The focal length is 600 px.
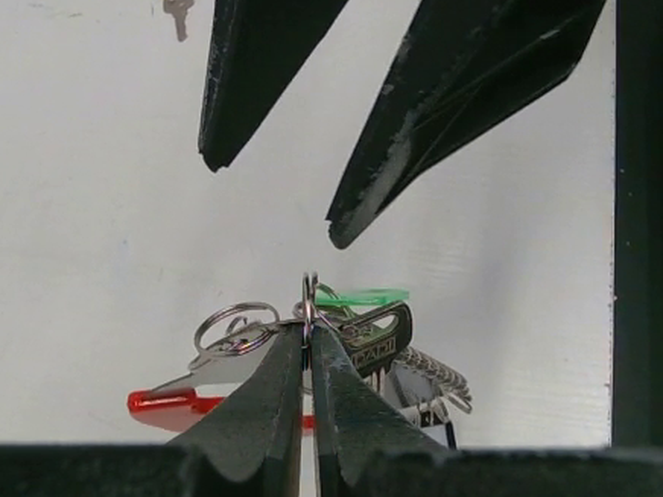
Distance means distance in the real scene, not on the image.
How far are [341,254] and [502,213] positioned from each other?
10.0cm

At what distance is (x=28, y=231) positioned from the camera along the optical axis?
0.401m

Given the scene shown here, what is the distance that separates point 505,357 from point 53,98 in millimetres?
373

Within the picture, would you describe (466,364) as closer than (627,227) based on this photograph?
Yes

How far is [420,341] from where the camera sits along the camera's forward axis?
33.6 centimetres

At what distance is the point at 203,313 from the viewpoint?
0.359 meters

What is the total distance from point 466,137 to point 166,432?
255 mm

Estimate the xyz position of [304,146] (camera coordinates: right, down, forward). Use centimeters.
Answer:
(-1.8, -6.8, 40.1)

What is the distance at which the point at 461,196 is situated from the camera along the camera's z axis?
0.371 metres

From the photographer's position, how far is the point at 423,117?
0.126 m

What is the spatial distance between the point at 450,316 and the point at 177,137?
22.5 cm

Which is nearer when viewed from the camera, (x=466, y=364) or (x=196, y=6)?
(x=466, y=364)

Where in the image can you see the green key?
(364, 298)

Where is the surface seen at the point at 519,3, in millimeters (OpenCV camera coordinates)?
(35, -45, 113)

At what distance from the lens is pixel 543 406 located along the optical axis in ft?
1.033

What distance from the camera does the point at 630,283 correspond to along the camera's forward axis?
34.1 centimetres

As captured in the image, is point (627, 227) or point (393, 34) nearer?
point (627, 227)

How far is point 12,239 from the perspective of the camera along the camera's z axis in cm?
39.9
